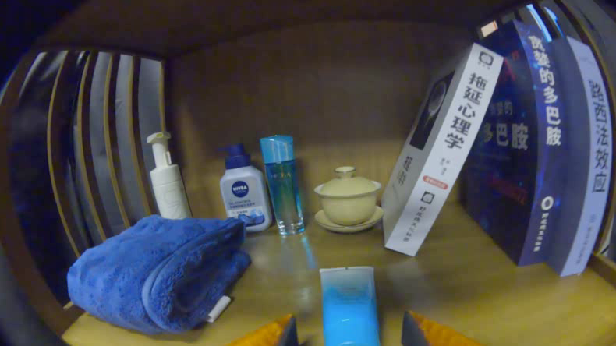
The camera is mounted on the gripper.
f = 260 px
The dark blue book seen at <515, 165> has a depth from the camera of 7.1 inches.
The folded blue towel seen at <156, 270> has a depth from the camera of 5.7 inches.
The white book seen at <440, 157> has a depth from the camera of 7.9 inches.
The dark blue cap seen at <236, 157> has a depth from the camera of 13.2 inches.
